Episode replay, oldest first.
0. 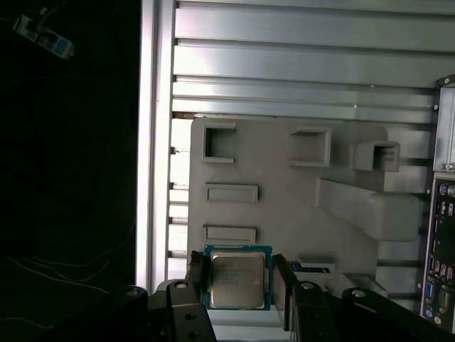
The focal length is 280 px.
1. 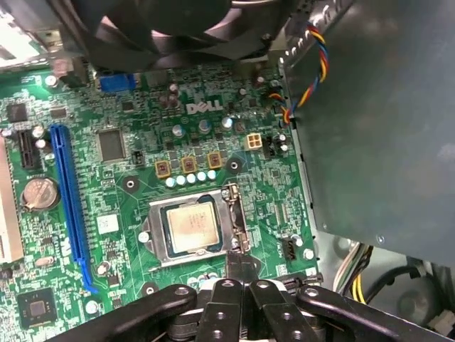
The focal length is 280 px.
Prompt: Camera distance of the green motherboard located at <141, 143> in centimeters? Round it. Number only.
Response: 20

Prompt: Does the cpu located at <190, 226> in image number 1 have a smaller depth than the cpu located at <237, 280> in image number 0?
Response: No.

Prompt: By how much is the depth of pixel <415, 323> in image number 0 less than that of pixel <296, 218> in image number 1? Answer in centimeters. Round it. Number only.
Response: 13

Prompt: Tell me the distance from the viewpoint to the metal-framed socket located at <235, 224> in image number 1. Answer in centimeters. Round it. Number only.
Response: 21

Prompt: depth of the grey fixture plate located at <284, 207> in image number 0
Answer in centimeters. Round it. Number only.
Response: 31

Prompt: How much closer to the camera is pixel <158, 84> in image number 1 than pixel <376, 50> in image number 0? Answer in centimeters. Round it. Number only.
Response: 10

